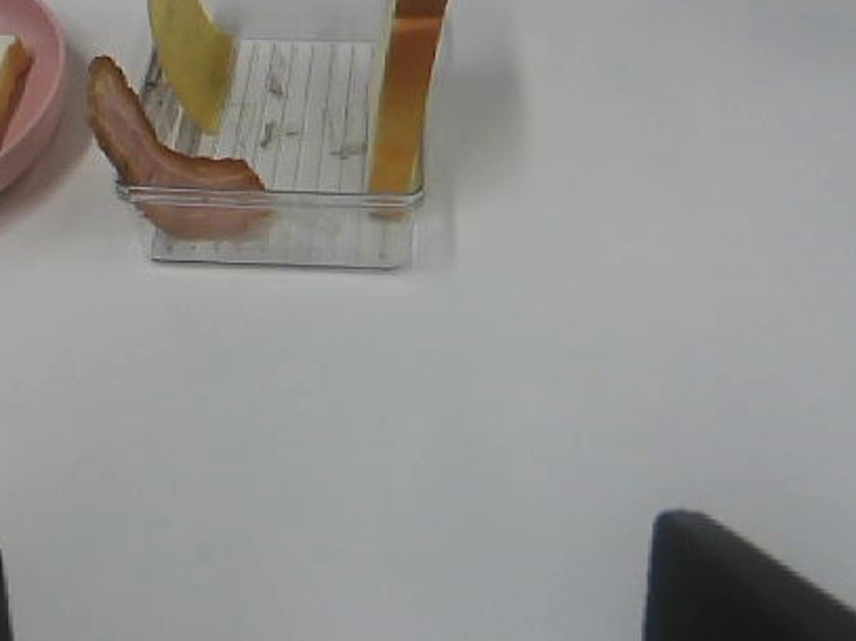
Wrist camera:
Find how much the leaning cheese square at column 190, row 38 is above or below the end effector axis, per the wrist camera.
1.8 cm up.
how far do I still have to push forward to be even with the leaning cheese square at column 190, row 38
Roughly 44.4 cm.
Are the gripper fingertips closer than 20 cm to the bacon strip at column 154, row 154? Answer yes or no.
No.
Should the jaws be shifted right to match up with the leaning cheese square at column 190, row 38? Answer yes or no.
No.
